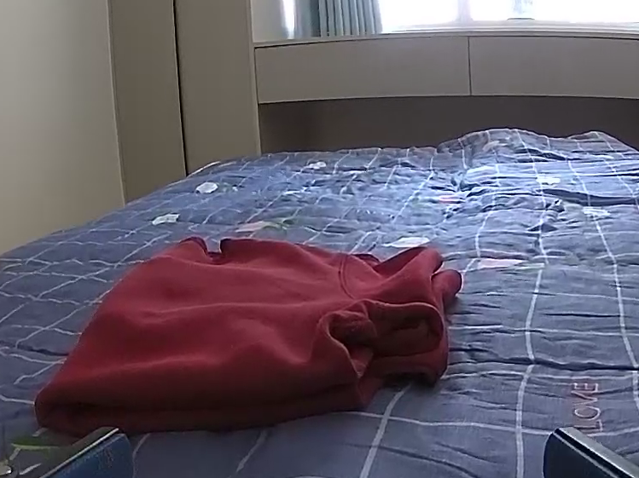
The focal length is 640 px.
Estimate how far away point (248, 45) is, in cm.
194.9
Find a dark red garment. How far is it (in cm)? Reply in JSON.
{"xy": [256, 332], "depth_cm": 35.4}
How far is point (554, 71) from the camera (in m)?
1.778
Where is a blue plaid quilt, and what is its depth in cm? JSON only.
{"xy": [621, 309], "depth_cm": 44.5}
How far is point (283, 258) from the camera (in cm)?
51.0
